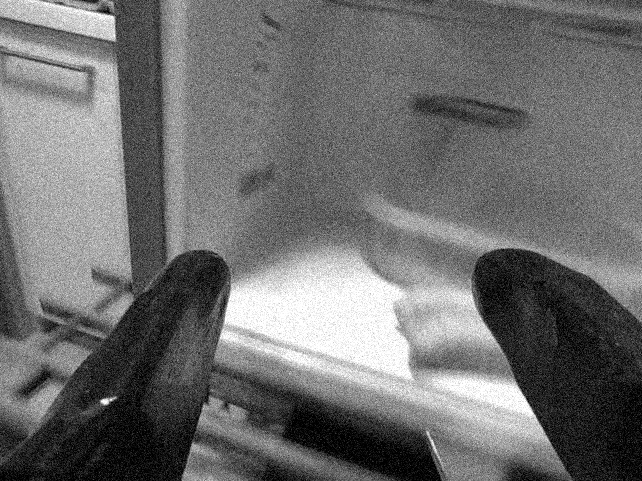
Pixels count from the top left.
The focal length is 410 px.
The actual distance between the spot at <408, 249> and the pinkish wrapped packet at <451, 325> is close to 7.2cm.
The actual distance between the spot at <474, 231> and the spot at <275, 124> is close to 15.6cm.
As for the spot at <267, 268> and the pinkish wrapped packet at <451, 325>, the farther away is the spot at <267, 268>.
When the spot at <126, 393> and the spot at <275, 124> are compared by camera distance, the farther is the spot at <275, 124>.
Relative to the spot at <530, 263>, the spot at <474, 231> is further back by 17.2cm.
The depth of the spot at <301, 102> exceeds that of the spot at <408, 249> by 5.7cm.
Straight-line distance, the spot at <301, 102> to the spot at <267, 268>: 14.0cm.
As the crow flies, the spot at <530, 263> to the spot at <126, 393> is 7.7cm.
